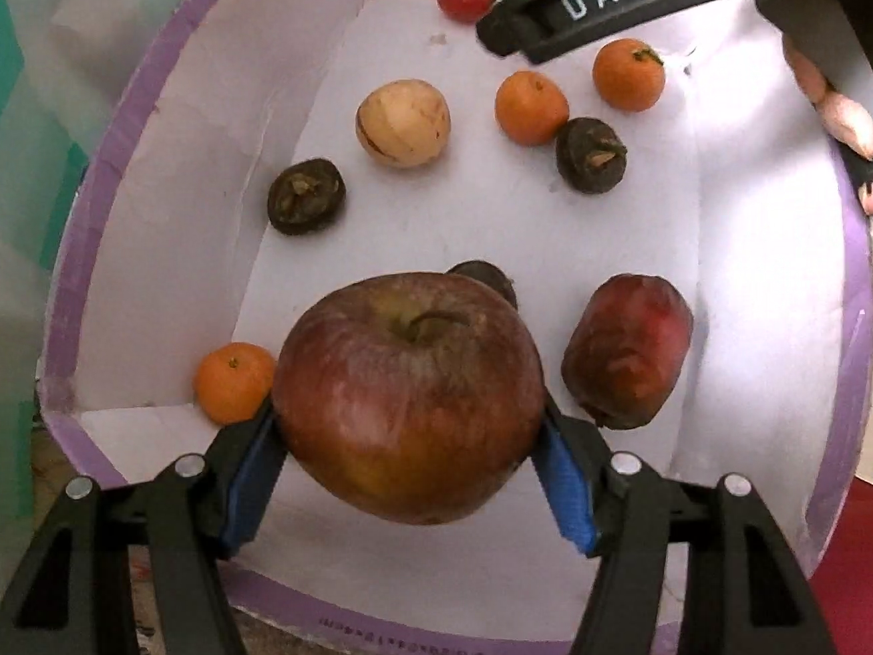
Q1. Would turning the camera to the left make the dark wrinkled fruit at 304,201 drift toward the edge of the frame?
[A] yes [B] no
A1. [B] no

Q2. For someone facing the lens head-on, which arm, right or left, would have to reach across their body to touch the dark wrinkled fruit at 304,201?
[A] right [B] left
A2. [B] left

